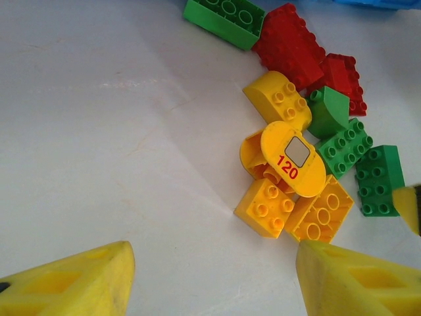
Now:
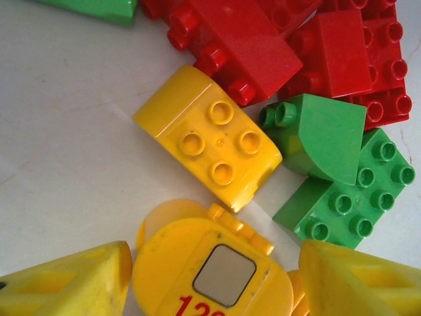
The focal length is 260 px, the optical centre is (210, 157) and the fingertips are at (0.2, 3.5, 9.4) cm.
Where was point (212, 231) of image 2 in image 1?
[292, 130]
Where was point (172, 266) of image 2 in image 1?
[277, 140]
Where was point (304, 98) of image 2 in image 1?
[325, 88]
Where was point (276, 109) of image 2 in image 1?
[311, 94]
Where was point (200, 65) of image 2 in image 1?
[278, 70]
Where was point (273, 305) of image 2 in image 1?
[318, 174]
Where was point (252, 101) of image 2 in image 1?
[303, 86]
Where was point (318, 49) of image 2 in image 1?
[328, 72]
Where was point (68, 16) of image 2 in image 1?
[220, 41]
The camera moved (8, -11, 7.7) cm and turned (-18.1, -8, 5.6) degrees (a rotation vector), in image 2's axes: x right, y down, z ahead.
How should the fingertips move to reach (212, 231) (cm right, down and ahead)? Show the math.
Match in image 1: (292, 130)
Lens distortion: small
Without the rotation = (292, 130) rotated by (18.1, 8, -5.6) degrees = (337, 25)
Parallax in y = 25 - 231 = -206 px
Pixels from centre = 25 - 157 = -132 px
Depth = (focal length × move down - pixels from centre × move ahead) / parallax = (260 × (-11) - (-132) × 7.7) / (-206) = (-2860 - (-1016.4)) / (-206) = -1843.6 / (-206) = 8.9 cm
Right of the camera = (x - centre x) × depth / focal length = (212 - 210) × 8.9 / 260 = 0.1 cm
Down from the camera = (y - centre y) × depth / focal length = (231 - 157) × 8.9 / 260 = 2.5 cm
Offset = (right, down, depth) - fingertips = (0.1, 2.5, 8.9) - (0.2, 3.5, 9.4) = (-0.1, -1.0, -0.5) cm
Would closing now pinch that exact spot? maybe
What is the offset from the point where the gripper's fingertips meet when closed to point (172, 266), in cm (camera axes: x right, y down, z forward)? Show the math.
Match in image 1: (277, 140)
Lens distortion: small
Without the rotation = (277, 140) rotated by (18.1, 8, -5.6) degrees = (318, 40)
Parallax in y = 40 - 266 = -226 px
Pixels from centre = 40 - 157 = -117 px
Depth = (focal length × move down - pixels from centre × move ahead) / parallax = (260 × (-11) - (-117) × 7.7) / (-226) = (-2860 - (-900.9)) / (-226) = -1959.1 / (-226) = 8.7 cm
Right of the camera = (x - centre x) × depth / focal length = (172 - 210) × 8.7 / 260 = -1.3 cm
Down from the camera = (y - centre y) × depth / focal length = (266 - 157) × 8.7 / 260 = 3.6 cm
Offset = (right, down, depth) - fingertips = (-1.3, 3.6, 8.7) - (0.2, 3.5, 9.4) = (-1.5, 0.1, -0.7) cm
Would closing now pinch that exact spot? yes
